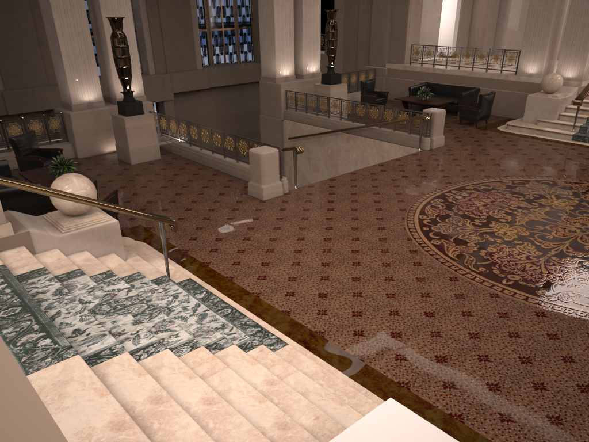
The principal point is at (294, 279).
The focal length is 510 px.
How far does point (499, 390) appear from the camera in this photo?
4.42 meters

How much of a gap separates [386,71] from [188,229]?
12.1 metres

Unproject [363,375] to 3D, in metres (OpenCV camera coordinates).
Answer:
(0.63, 0.88, 4.63)

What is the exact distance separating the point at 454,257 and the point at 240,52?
18133 millimetres

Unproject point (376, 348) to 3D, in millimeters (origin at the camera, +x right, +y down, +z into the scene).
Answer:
(806, 681, 4984)

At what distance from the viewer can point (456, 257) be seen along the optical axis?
6.71 meters

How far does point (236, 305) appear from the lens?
572 cm

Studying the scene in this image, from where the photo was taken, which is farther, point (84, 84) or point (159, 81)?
point (159, 81)

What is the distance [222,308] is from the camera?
17.7 ft

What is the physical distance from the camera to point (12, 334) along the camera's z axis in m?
3.60

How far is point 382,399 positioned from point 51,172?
7356 millimetres

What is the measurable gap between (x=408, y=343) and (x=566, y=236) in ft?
12.2

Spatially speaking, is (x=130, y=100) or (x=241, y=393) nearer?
(x=241, y=393)

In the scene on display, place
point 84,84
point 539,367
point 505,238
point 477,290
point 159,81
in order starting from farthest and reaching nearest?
1. point 159,81
2. point 84,84
3. point 505,238
4. point 477,290
5. point 539,367

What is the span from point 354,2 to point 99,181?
12.2m

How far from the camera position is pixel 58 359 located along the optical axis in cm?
334

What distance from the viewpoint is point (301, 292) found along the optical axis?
5970 mm

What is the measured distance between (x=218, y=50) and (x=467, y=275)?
18.2m

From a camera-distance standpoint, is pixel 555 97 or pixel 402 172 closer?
pixel 402 172

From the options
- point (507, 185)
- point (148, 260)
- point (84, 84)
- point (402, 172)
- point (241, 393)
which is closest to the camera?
point (241, 393)

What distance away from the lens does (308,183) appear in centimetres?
1479

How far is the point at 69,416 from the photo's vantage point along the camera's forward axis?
287 centimetres

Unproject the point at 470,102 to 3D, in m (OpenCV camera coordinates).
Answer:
(5.10, -5.11, 14.65)
